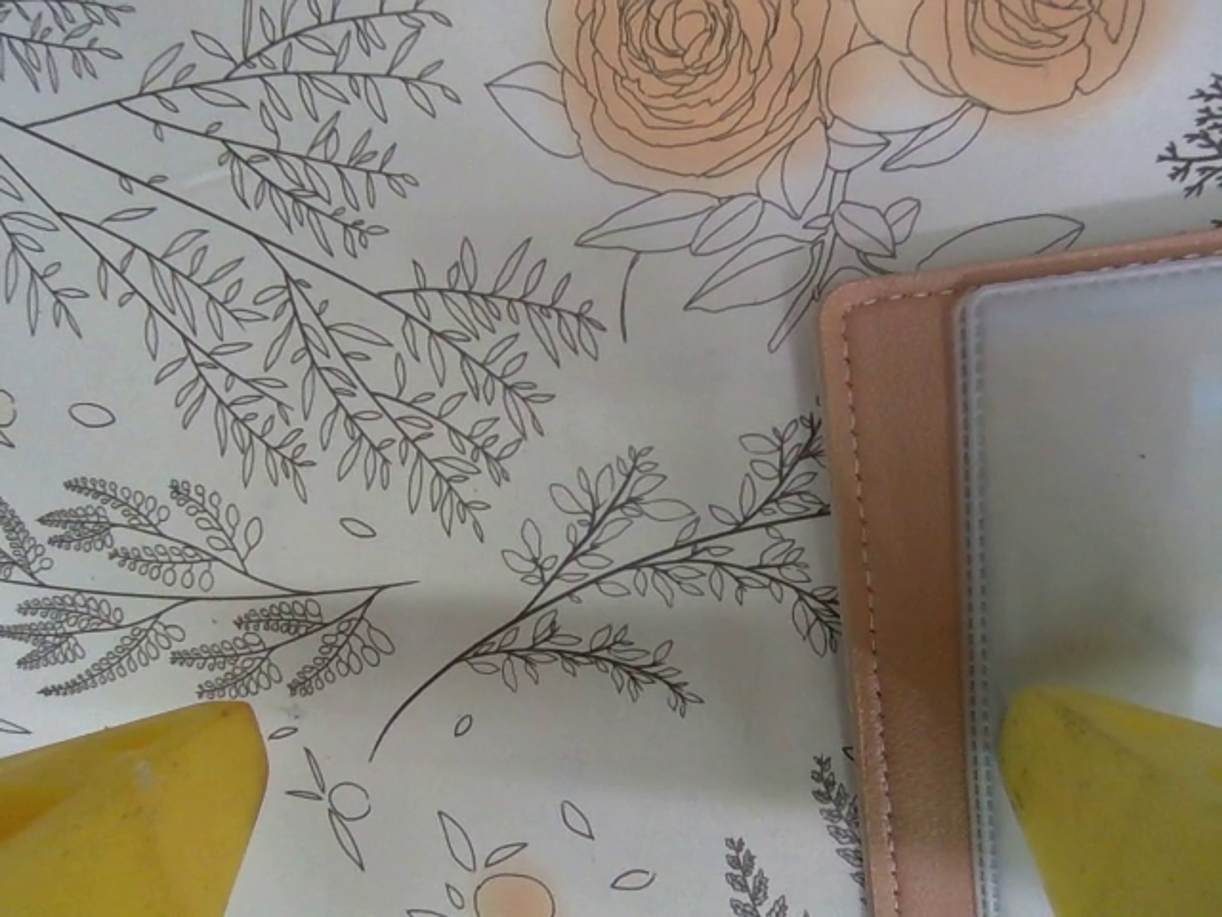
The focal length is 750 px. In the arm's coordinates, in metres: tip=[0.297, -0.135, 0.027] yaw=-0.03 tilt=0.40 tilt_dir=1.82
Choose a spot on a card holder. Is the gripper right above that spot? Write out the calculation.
Card holder: at (888, 333)
Where the gripper would land: (642, 689)
Error right in the image: about 0.033 m
Error up in the image: about 0.050 m
Image right, in the arm's axes = (cos(yaw), sin(yaw)) = (cos(-0.03), sin(-0.03)) = (1.000, -0.030)
Image up, in the arm's axes = (-sin(yaw), cos(yaw)) = (0.030, 1.000)
Move = error right * image right + error up * image up = 0.033 * (1.000, -0.030) + 0.050 * (0.030, 1.000) = (0.035, 0.049) m
Goal = tip + move = (0.297, -0.135) + (0.035, 0.049) = (0.332, -0.086) m
Distance to move = sqrt(0.035^2 + 0.049^2) = 0.060 m
Lined up (within 0.02 m)? 0.060 >= 0.02, so no
